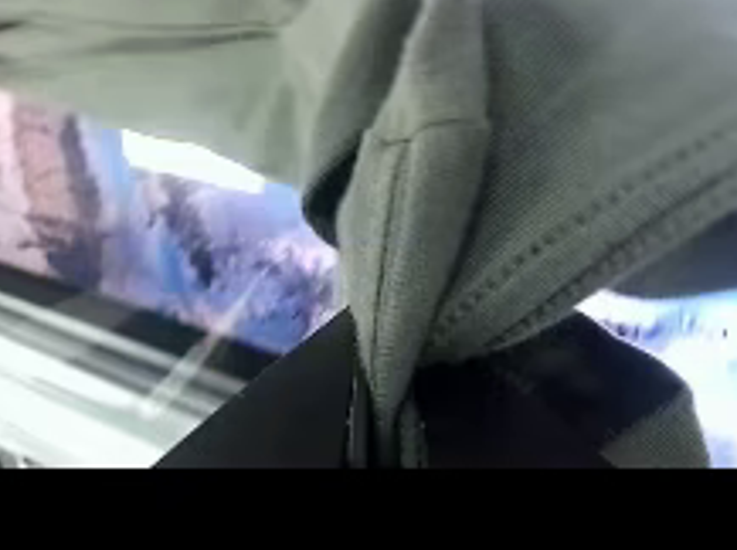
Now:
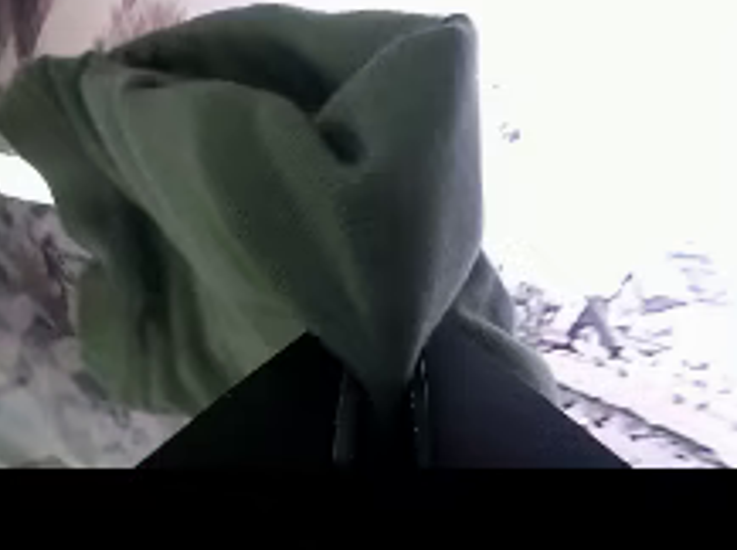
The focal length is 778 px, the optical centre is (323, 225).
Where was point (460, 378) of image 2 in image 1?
on the gripper
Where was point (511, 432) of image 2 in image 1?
on the gripper
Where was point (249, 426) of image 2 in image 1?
on the gripper
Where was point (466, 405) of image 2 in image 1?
on the gripper
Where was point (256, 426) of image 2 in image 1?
on the gripper
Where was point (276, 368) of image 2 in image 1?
on the gripper
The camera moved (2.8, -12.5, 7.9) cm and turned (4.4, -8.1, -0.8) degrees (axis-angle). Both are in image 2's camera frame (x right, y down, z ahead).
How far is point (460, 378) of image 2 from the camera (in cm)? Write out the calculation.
In image 1: it moves with the camera, so can't triangulate
Depth ≈ 12.2 cm
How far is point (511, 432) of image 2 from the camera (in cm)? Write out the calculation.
In image 1: it moves with the camera, so can't triangulate
Depth ≈ 10.3 cm
